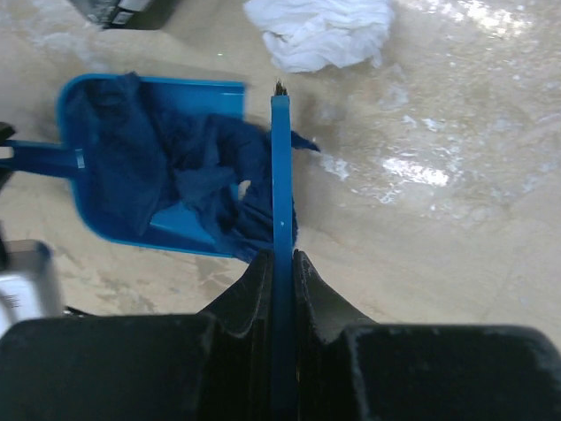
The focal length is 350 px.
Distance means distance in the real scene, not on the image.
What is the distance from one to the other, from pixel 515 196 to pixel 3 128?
0.322m

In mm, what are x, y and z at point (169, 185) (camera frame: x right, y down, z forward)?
(-74, -17, 232)

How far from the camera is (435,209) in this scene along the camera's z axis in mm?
220

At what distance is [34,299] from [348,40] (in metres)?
0.174

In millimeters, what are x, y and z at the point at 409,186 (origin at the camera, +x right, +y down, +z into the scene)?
(81, -15, 217)

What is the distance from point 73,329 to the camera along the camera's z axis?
0.109ft

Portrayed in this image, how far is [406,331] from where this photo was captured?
3.3 cm

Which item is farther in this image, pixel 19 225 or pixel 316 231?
pixel 19 225

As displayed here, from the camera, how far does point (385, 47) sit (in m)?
0.185

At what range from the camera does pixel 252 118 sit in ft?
0.719

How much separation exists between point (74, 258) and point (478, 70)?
13.38 inches

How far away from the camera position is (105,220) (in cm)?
24.7

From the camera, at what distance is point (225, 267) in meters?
0.281

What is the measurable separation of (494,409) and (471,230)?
0.724 ft

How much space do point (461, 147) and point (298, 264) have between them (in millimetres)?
138

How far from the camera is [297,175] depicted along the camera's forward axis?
23.0 cm

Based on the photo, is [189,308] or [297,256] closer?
[297,256]

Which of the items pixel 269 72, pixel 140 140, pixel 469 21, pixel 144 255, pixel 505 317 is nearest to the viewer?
pixel 469 21

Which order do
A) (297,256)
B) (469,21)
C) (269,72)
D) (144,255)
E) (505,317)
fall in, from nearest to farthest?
(297,256), (469,21), (269,72), (505,317), (144,255)

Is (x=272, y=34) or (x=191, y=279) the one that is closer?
(x=272, y=34)

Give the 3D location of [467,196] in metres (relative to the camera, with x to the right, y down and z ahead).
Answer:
(0.116, -0.009, 0.212)

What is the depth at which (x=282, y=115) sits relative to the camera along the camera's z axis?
0.139 m

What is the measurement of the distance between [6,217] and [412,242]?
13.40 inches
